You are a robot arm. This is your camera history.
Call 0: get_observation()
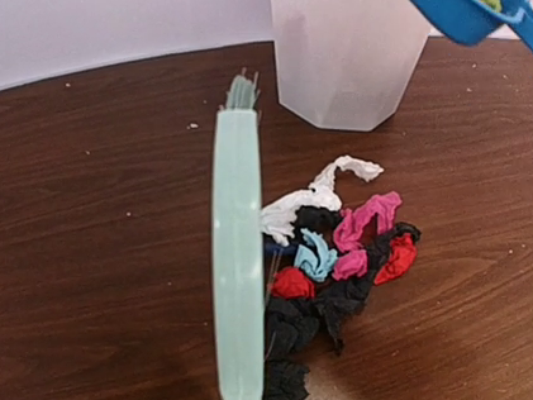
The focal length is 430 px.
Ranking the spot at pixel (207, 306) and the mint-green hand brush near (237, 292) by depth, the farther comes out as the spot at pixel (207, 306).
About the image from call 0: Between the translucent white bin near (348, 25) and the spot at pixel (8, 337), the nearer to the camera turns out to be the spot at pixel (8, 337).
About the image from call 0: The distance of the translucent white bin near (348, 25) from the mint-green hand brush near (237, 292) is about 14.3 inches.
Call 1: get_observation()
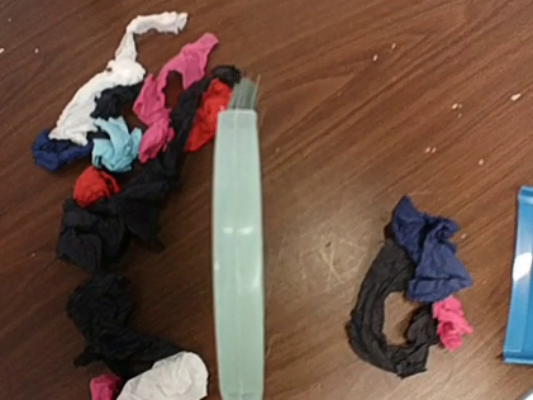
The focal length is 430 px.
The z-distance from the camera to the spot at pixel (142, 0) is 15.0 inches.
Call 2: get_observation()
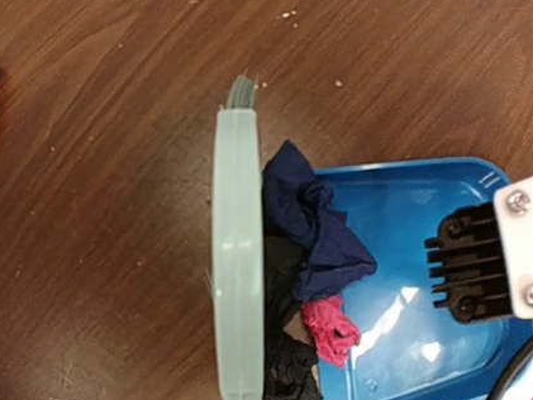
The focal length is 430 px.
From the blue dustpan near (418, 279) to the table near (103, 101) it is 7.3 inches.
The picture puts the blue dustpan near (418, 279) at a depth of 7.9 inches.
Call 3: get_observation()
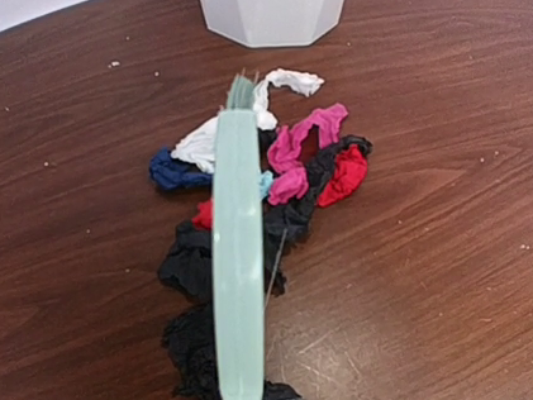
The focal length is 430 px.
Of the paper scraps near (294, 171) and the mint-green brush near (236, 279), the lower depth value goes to the mint-green brush.
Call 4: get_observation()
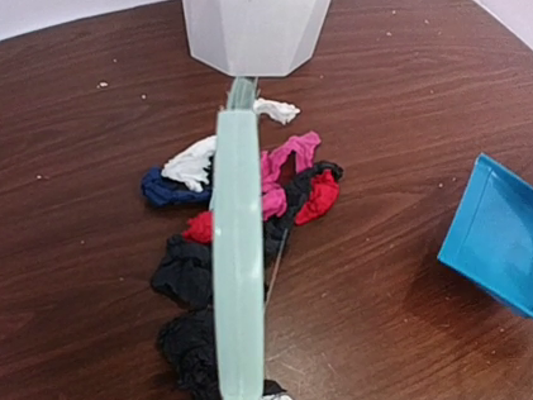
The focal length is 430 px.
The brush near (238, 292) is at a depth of 3.3 inches.
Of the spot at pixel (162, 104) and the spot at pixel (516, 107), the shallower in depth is the spot at pixel (162, 104).
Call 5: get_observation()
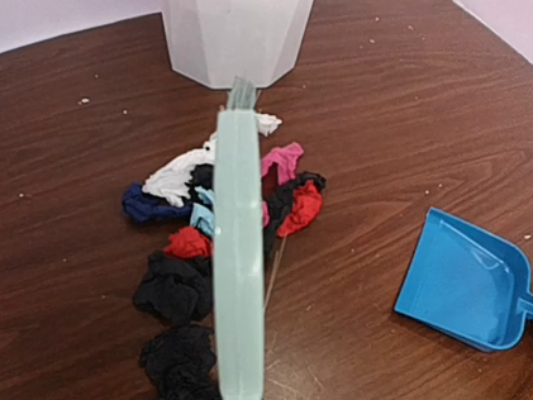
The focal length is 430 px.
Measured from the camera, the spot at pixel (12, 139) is 15.6 inches away.
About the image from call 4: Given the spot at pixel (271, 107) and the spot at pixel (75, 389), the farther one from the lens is the spot at pixel (271, 107).
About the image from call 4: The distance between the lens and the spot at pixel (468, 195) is 13.4 inches.
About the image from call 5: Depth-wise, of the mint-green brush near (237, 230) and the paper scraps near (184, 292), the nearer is the mint-green brush.
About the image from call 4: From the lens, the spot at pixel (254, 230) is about 3.4 inches away.
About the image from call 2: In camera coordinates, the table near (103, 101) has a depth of 8.4 inches.
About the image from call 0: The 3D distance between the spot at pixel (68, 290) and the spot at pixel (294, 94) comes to 12.9 inches.
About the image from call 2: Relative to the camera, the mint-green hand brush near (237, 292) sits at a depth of 3.2 inches.
